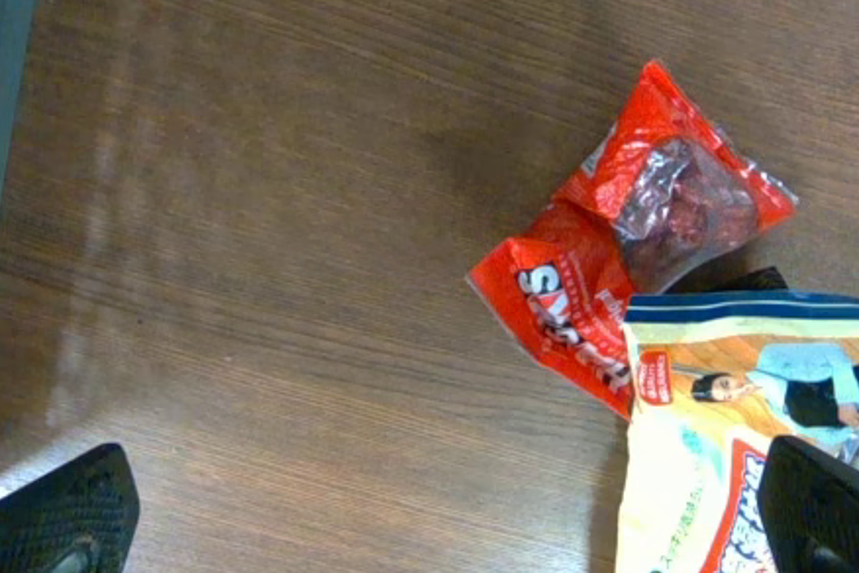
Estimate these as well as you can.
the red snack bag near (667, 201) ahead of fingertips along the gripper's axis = 0.217 m
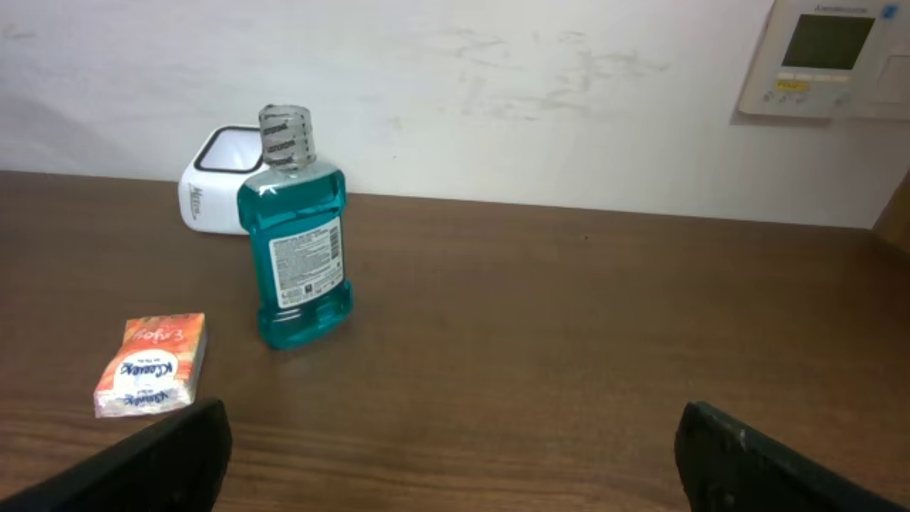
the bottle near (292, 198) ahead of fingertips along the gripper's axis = 0.220 m
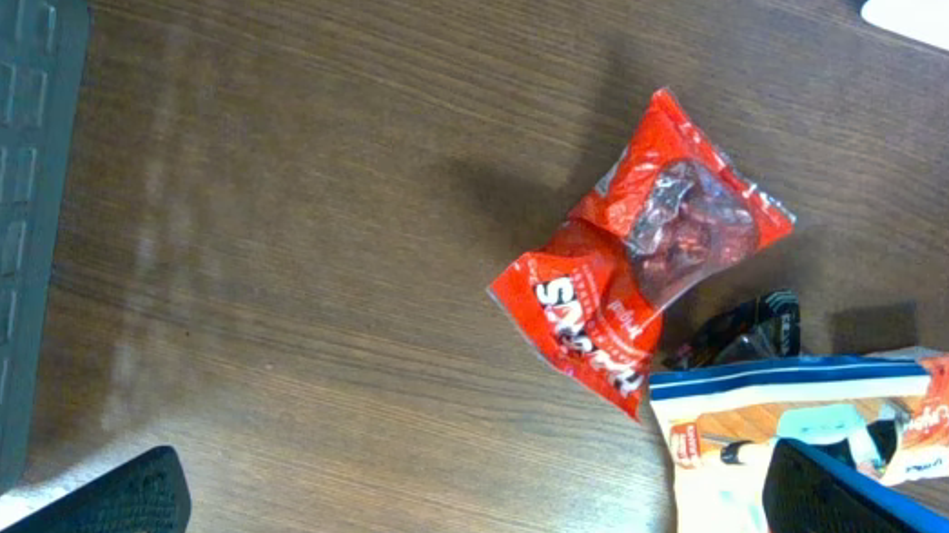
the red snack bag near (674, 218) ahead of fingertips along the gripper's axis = 0.217 m
